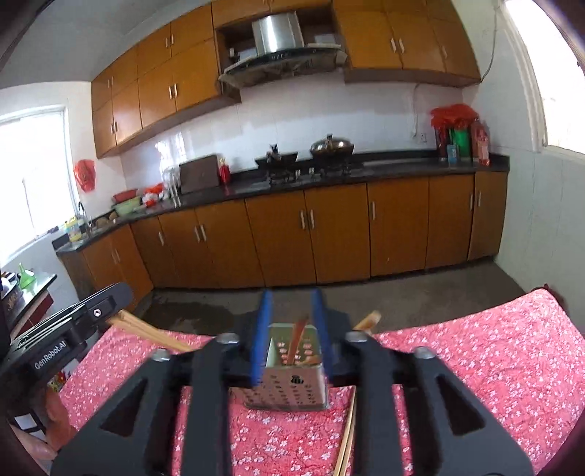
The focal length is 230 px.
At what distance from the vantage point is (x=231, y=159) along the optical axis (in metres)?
1.896

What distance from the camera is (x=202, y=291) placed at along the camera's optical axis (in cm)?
185.0

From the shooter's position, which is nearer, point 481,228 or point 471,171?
point 471,171

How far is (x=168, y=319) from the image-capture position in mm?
1519

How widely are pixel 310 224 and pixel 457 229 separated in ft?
3.475

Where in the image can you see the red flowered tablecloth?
(494, 348)

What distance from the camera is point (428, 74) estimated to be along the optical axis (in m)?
1.131

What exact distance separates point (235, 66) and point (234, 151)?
0.805 m

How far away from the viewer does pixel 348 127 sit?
65.52 inches

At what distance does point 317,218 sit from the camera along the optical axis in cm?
139.5

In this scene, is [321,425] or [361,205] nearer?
[321,425]

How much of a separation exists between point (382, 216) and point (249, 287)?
3.755 feet

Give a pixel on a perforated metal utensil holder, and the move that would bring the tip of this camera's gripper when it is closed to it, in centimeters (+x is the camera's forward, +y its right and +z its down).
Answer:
[289, 388], offset (11.0, -0.4, 15.3)

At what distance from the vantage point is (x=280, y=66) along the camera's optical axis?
49.86 inches

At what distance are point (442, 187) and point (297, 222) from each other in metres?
0.990

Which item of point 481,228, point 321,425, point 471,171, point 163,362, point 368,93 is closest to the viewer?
point 163,362

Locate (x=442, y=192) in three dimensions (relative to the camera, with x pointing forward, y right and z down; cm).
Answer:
(120.1, 97.2, -29.6)

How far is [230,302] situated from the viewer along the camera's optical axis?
5.409ft

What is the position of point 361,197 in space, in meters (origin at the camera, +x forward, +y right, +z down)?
(1.306, 0.420, -0.242)
